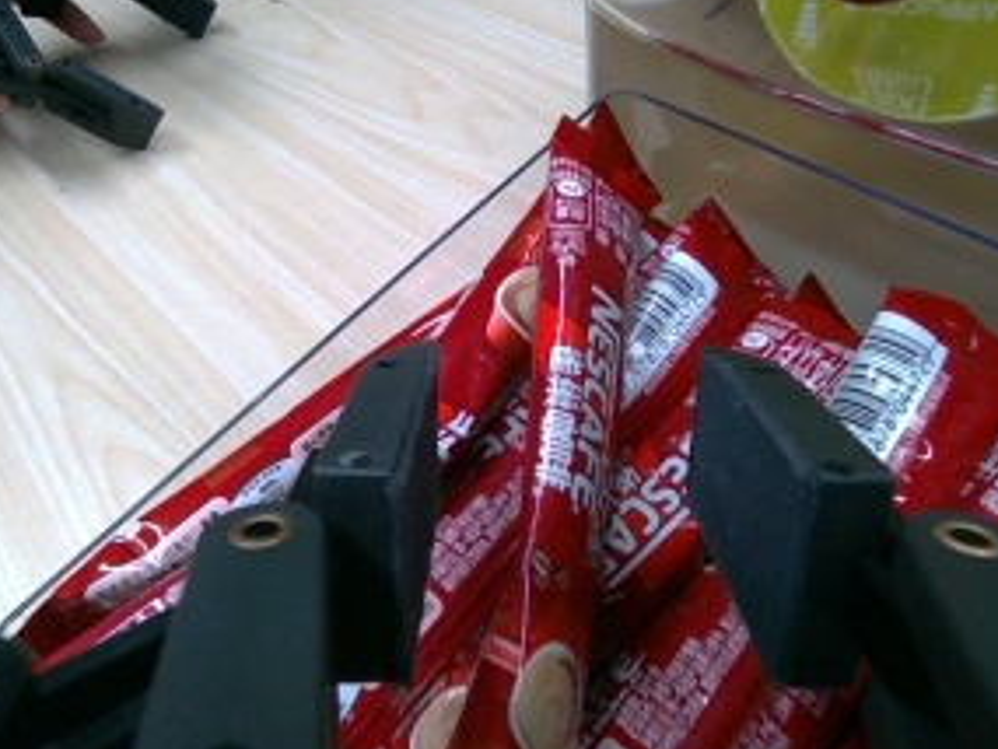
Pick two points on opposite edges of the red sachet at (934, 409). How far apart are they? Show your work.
Real size ≈ 2.4 cm
Edges: (855, 353), (989, 449)
Apparent size = sqrt((989 - 855)^2 + (449 - 353)^2) = 165 px
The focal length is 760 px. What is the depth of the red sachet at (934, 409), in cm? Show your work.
Distance = focal length * real size / apparent size = 760 * 2.4 / 165 = 11.1 cm
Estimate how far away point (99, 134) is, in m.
0.311
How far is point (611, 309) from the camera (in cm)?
12.4
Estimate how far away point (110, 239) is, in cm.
28.4
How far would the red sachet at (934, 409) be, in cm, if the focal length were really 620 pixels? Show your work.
Distance = focal length * real size / apparent size = 620 * 2.4 / 165 = 9.0 cm
